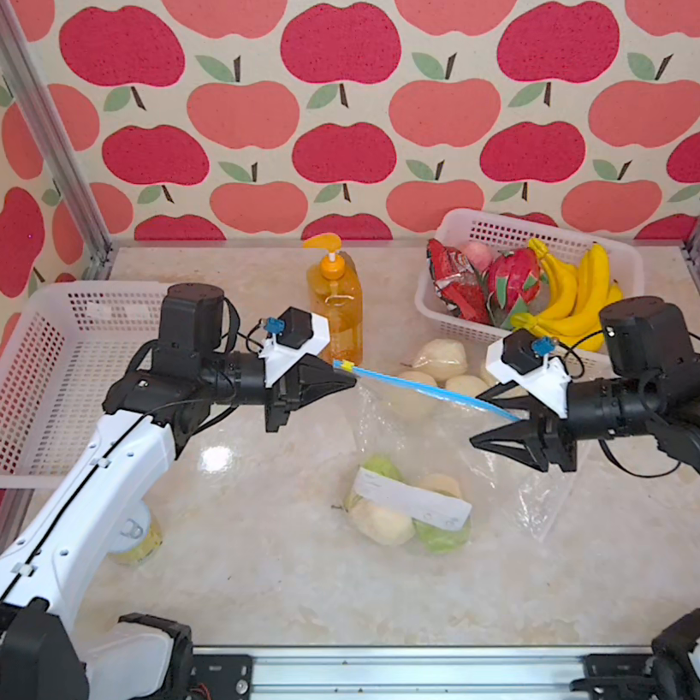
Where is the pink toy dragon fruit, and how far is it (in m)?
(517, 284), 1.066 m
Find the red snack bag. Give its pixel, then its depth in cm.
(453, 278), 101.6 cm
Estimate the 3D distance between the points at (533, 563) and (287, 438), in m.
0.398
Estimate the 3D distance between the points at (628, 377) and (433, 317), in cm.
45.0
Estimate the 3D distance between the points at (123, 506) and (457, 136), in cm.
83.3
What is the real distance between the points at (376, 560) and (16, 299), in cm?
68.0
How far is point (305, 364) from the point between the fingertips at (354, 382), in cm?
6.8
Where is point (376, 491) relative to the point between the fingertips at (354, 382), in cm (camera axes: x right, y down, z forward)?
2.5, 13.2, 2.1
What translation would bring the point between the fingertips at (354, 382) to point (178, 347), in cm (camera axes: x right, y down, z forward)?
-17.2, -4.7, -9.9
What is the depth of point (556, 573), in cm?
84.6
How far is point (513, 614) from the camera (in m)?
0.812
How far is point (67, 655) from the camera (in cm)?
41.9
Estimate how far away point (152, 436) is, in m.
0.538
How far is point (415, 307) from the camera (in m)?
1.010
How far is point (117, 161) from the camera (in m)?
1.122
